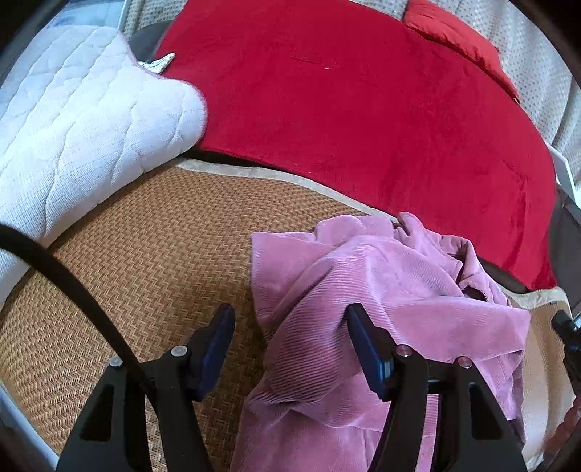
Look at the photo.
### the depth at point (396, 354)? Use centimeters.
7.6 centimeters

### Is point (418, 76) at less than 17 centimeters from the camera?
nope

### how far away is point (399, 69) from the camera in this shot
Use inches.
10.2 inches

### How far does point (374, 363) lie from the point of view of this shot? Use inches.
3.1 inches

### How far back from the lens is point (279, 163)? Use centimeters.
35.6 centimeters

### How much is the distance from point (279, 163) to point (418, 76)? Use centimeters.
31.1 centimeters

